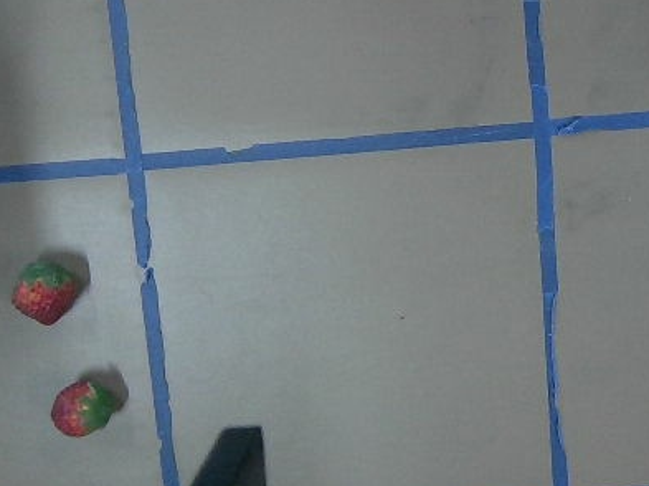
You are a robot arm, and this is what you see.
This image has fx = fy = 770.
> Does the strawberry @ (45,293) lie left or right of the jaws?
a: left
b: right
a: left
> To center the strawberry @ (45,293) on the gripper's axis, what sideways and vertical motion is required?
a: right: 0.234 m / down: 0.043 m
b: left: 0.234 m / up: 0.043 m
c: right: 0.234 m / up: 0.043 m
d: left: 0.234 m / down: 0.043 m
d: left: 0.234 m / down: 0.043 m
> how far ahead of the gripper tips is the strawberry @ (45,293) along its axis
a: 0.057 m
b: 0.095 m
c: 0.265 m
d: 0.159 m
c: 0.265 m
